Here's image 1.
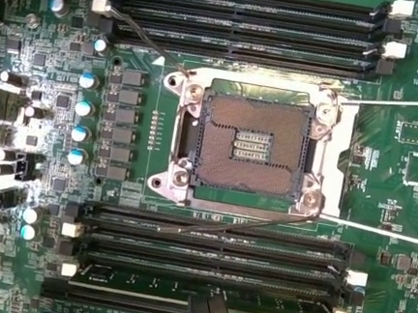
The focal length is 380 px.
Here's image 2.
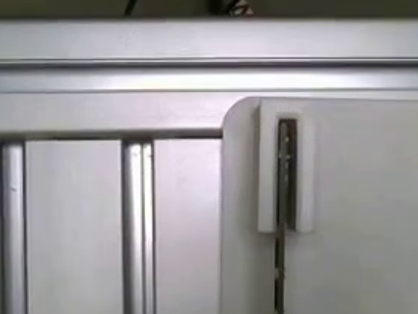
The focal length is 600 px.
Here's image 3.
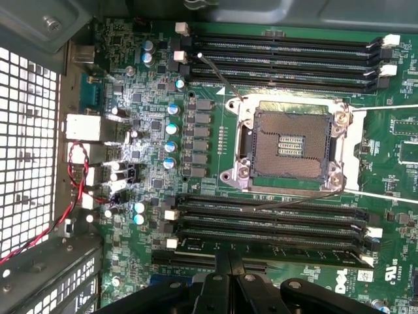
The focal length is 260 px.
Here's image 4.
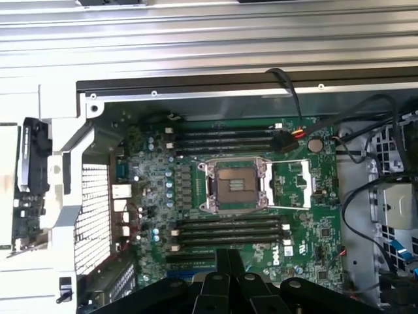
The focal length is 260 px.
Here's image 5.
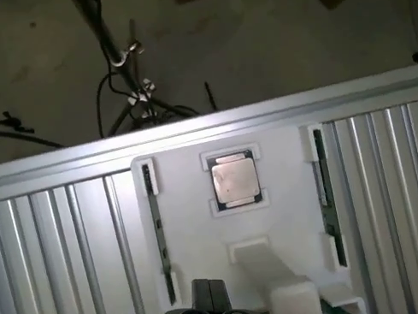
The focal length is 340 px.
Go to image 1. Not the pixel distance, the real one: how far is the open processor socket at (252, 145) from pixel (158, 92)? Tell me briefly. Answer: Looks like 5.8 cm.
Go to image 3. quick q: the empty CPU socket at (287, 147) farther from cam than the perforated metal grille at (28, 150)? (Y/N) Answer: Y.
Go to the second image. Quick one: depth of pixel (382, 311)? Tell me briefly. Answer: Somewhere near 17.3 cm.
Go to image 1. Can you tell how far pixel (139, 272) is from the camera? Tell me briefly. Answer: The camera is 20.2 cm from pixel (139, 272).
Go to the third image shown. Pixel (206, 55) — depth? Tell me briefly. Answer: It's 19.8 cm away.
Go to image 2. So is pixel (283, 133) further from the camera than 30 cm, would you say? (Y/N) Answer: N.
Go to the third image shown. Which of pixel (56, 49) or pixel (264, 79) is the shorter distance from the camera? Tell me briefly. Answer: The nearer one is pixel (56, 49).
